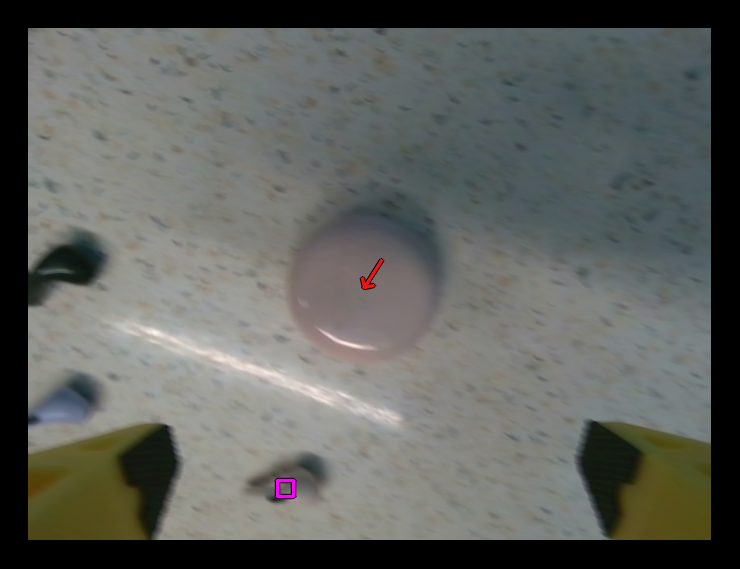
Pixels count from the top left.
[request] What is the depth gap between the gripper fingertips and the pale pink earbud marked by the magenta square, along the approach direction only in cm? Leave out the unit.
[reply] 4.2
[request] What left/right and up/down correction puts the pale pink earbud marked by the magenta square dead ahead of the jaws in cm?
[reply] left by 3.5 and down by 6.9
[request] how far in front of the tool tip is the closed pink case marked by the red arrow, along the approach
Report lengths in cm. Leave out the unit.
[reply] 5.5
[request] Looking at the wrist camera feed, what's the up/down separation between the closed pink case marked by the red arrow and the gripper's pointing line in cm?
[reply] up by 1.2
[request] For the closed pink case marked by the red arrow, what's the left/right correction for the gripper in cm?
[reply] left by 0.4
